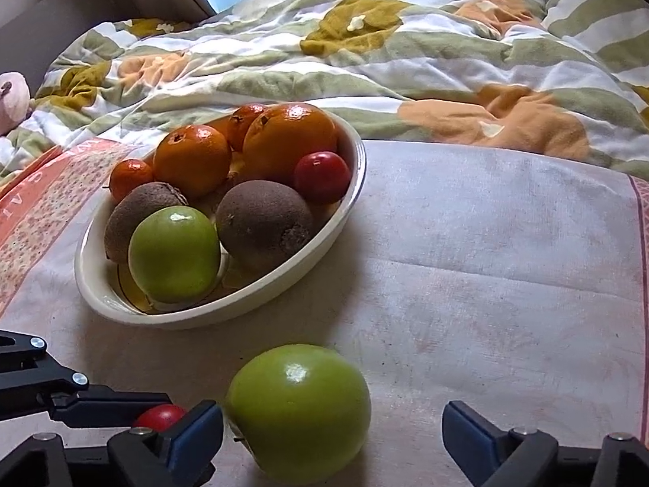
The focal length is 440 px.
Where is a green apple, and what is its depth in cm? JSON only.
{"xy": [298, 405], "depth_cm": 13.4}
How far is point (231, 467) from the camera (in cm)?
18.9
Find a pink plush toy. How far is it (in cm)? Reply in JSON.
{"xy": [2, 108], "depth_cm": 88.9}
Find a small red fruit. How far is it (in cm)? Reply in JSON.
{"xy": [321, 175], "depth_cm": 23.2}
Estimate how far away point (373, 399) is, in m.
0.194
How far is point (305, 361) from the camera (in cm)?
14.4
